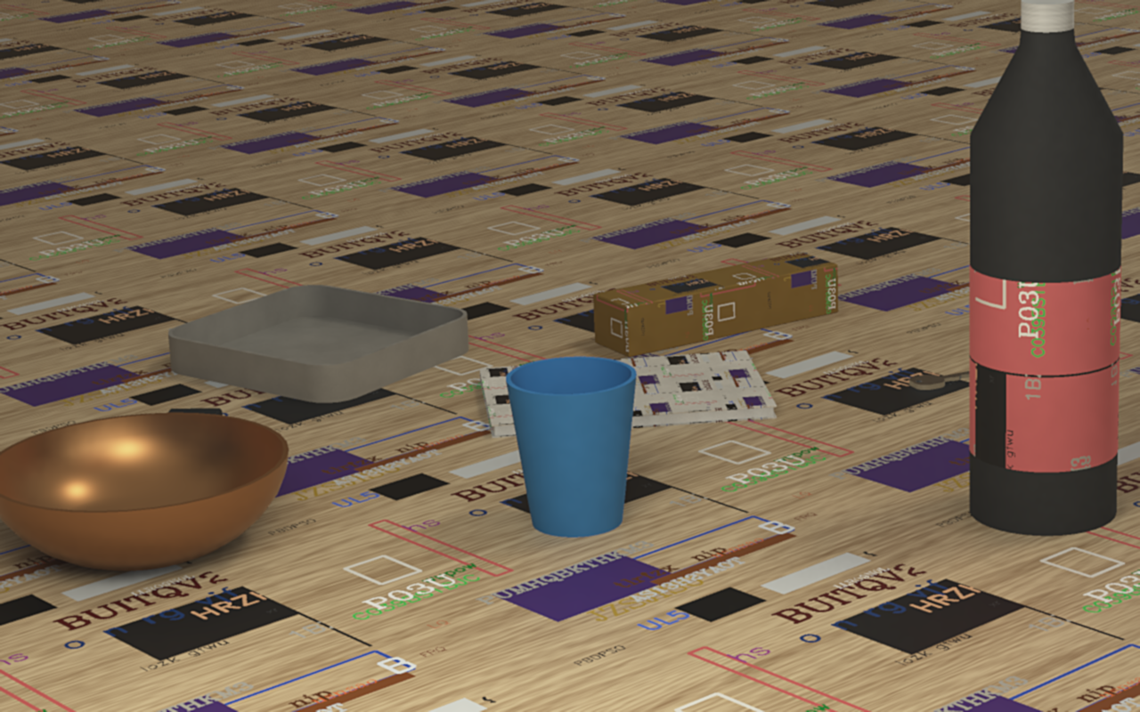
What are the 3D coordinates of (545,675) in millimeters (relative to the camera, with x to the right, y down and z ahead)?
(-13, 169, 1430)

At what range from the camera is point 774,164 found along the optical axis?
100.71 inches

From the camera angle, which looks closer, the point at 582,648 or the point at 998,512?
the point at 582,648

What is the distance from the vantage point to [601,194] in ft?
8.10

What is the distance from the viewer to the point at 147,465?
1705mm

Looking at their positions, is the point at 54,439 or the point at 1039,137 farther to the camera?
the point at 54,439

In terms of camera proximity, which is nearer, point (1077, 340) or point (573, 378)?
point (1077, 340)

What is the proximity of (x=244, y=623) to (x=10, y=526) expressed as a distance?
0.550 ft

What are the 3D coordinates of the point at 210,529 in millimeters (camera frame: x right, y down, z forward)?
(-208, 101, 1566)

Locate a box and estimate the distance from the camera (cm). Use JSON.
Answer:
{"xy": [715, 303], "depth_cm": 200.5}

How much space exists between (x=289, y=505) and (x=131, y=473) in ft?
0.34

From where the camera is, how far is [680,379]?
6.198 feet

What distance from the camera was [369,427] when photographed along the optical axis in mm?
1845

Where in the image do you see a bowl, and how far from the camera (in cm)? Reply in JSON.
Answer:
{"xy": [137, 480], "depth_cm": 170.0}

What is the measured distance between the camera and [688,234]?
7.597ft

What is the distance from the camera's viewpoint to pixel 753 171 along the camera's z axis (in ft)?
8.31

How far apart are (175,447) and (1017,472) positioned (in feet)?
1.73

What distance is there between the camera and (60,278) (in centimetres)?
226.2

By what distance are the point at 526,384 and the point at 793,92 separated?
4.248 feet
